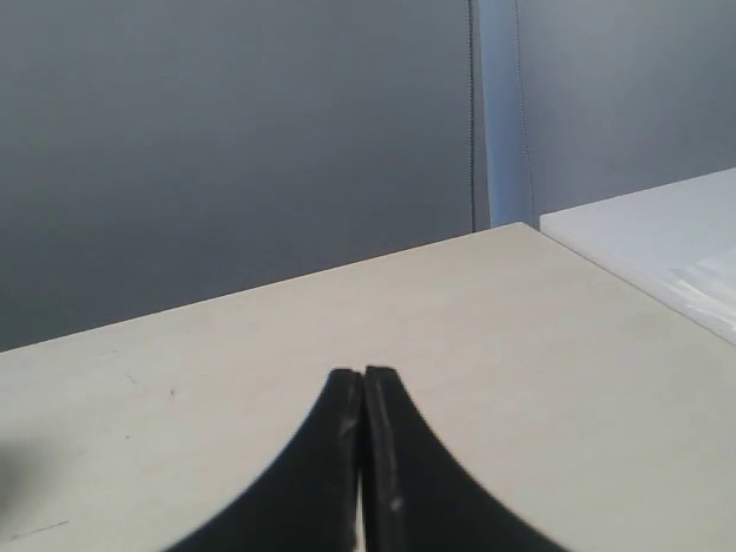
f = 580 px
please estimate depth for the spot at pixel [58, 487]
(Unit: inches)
around 17 in
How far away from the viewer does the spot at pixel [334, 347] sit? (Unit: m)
around 0.54 m
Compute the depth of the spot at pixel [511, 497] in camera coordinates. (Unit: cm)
around 36 cm
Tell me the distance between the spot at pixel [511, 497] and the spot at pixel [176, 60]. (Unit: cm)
around 71 cm
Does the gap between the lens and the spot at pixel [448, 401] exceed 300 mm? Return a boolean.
true
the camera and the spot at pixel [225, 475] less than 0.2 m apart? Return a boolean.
false
